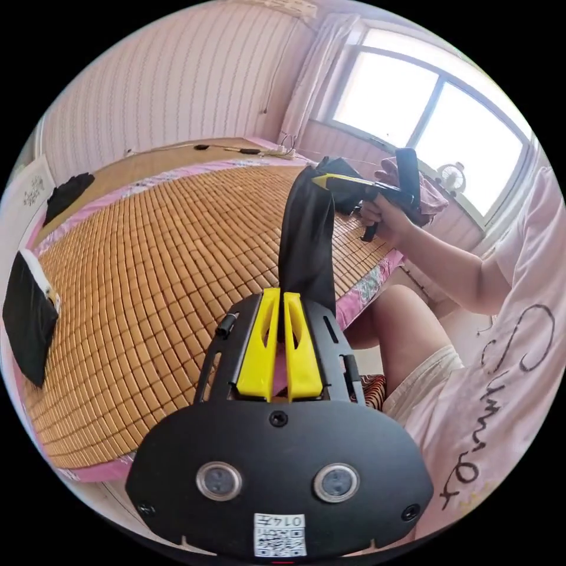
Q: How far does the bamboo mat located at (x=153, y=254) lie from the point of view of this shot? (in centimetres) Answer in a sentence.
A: In camera coordinates, the bamboo mat located at (x=153, y=254) has a depth of 38.1 centimetres.
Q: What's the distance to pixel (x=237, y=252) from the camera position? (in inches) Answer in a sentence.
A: The distance between the lens and pixel (x=237, y=252) is 18.0 inches.
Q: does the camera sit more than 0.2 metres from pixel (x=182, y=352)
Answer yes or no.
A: yes
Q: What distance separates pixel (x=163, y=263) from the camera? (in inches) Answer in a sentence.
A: From the lens, pixel (x=163, y=263) is about 14.8 inches away.
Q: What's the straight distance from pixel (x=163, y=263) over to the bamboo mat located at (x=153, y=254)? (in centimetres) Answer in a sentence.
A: The direct distance between pixel (x=163, y=263) and the bamboo mat located at (x=153, y=254) works out to 5.8 centimetres.
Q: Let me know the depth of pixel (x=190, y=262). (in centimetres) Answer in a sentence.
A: Measured from the camera, pixel (x=190, y=262) is 39.9 centimetres away.
